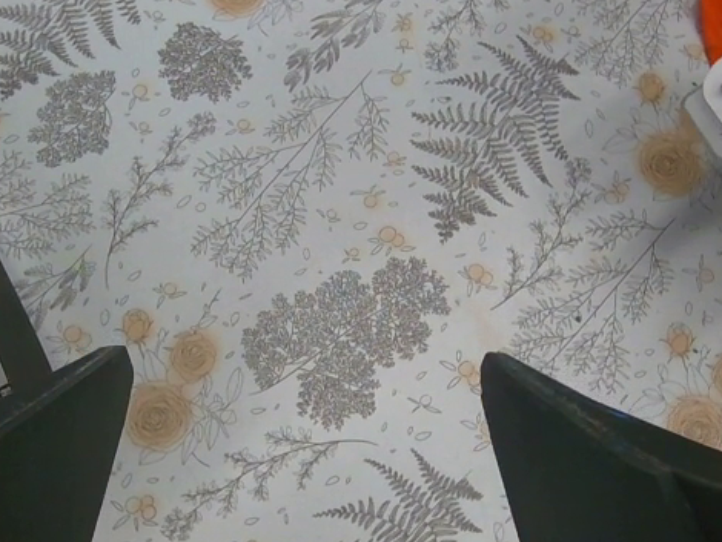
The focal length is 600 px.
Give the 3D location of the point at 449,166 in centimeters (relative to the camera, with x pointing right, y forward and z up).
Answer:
(5.6, 40.0, 6.7)

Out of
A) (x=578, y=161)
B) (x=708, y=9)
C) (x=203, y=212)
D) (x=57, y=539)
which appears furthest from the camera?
(x=708, y=9)

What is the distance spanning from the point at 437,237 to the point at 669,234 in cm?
15.2

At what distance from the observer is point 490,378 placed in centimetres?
14.6

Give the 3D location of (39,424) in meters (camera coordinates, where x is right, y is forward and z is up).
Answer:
(-0.054, 0.096, -0.026)

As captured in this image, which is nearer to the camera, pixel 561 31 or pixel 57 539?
pixel 57 539

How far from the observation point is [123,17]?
1.307 ft

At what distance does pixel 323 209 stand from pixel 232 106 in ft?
0.301

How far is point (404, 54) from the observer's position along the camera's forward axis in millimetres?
415

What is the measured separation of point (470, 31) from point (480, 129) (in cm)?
7.3

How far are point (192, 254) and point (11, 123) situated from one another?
0.488 feet

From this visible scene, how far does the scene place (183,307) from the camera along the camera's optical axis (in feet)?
1.178

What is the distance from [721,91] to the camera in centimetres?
29.2

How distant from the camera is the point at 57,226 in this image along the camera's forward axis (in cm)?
36.1

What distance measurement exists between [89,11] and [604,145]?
0.357 m

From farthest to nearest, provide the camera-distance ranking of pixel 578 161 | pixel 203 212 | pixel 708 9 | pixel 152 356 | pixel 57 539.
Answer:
pixel 708 9
pixel 578 161
pixel 203 212
pixel 152 356
pixel 57 539

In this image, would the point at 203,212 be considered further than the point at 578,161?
No

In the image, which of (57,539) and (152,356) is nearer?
(57,539)

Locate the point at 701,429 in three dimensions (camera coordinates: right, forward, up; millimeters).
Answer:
(206, 379, -97)

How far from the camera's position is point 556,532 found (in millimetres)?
106

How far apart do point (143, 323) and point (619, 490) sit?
1.038ft

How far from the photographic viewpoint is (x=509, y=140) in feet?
1.341

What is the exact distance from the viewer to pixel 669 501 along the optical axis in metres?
0.075
